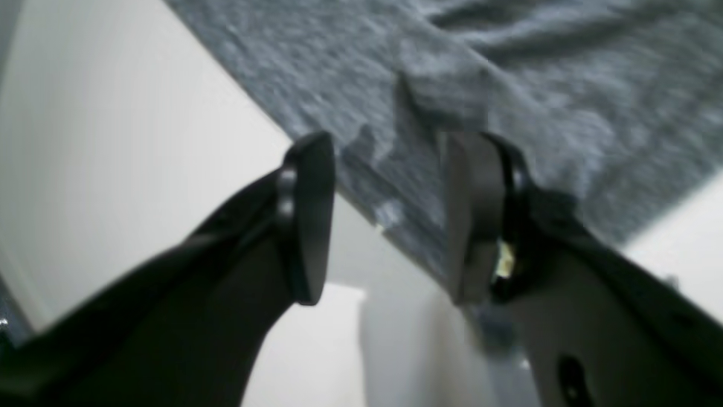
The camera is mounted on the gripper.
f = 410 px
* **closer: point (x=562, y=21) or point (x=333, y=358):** Point (x=562, y=21).
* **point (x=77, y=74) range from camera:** 11.8 inches.
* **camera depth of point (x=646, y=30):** 4.7 inches.
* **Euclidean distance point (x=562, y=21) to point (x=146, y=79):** 9.4 inches.
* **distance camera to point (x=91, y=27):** 11.1 inches.
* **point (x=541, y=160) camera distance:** 5.5 inches.
